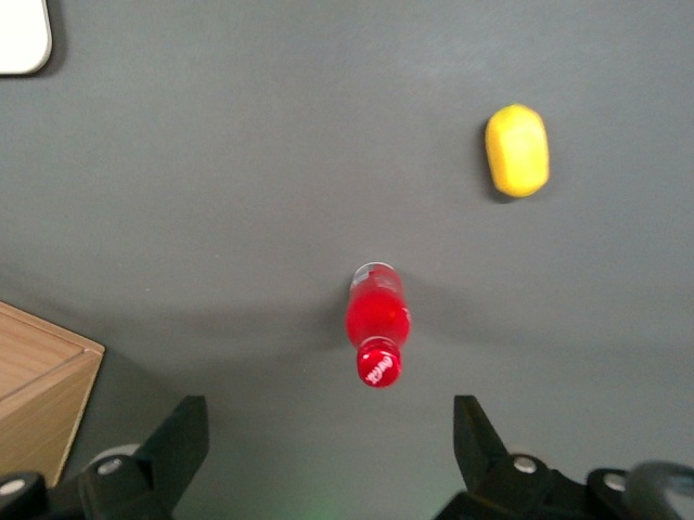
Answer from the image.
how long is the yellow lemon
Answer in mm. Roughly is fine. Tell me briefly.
I make the yellow lemon about 85 mm.

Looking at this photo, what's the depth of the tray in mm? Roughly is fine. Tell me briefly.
It's roughly 392 mm from the lens.

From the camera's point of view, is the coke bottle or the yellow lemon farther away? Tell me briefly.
The more distant is the yellow lemon.

